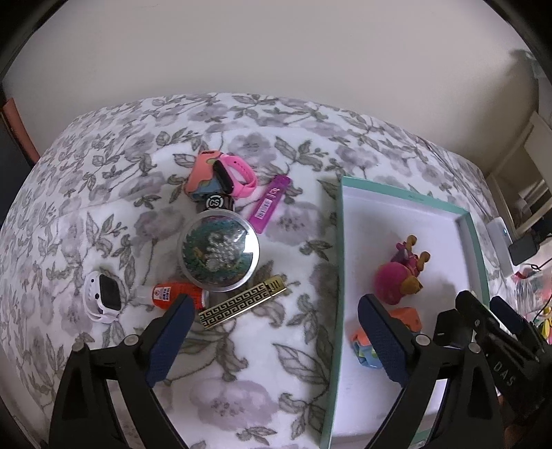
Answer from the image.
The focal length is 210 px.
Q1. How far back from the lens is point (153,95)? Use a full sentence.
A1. The estimated depth of point (153,95) from the camera is 38.3 cm.

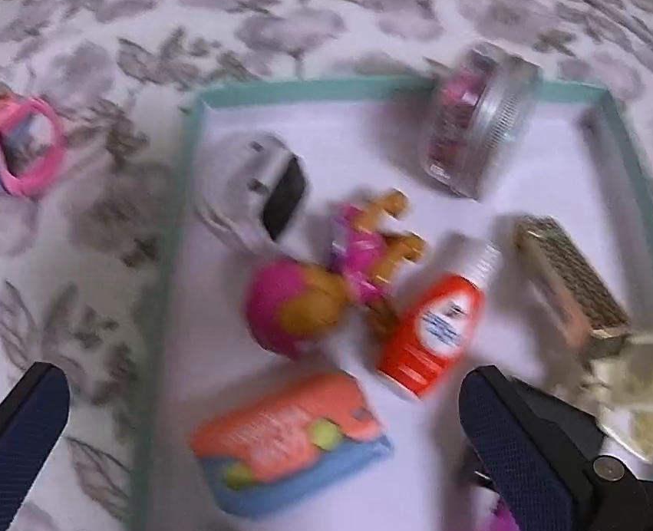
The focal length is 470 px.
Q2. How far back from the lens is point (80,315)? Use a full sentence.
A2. The estimated depth of point (80,315) from the camera is 21.6 cm.

